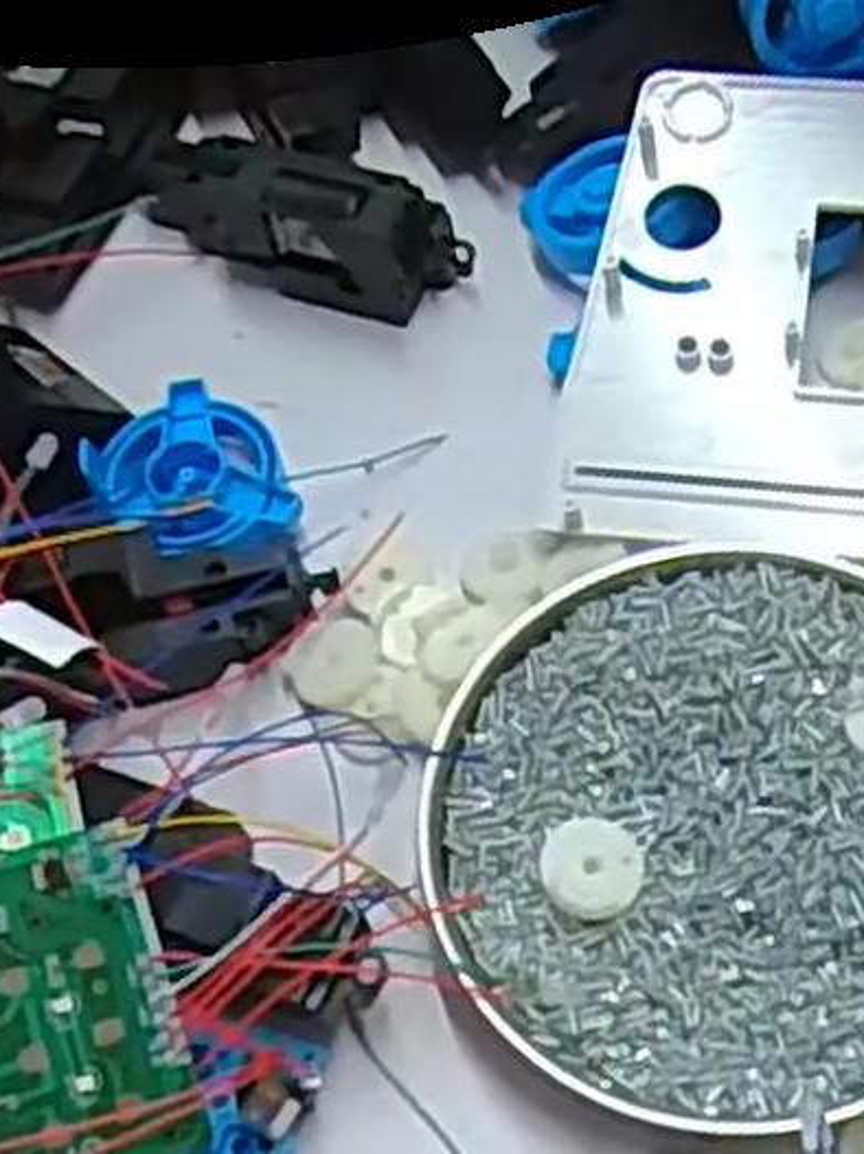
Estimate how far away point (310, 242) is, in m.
0.44
